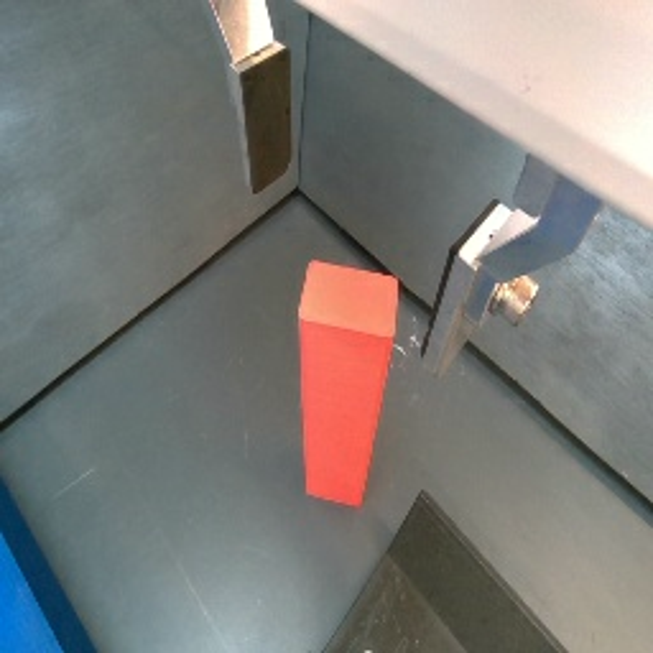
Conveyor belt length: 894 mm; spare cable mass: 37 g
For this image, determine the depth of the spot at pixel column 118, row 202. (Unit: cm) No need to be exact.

34 cm

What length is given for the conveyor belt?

894 mm

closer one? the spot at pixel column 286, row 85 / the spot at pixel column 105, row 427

the spot at pixel column 286, row 85

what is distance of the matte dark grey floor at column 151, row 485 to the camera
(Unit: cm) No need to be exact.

29 cm

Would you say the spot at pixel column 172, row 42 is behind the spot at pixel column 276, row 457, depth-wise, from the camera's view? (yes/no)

yes

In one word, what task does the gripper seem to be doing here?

Grasping

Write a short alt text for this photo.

Red block near gripper fingers in a grey bin

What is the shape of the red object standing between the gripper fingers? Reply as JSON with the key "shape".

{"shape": "rectangular prism"}

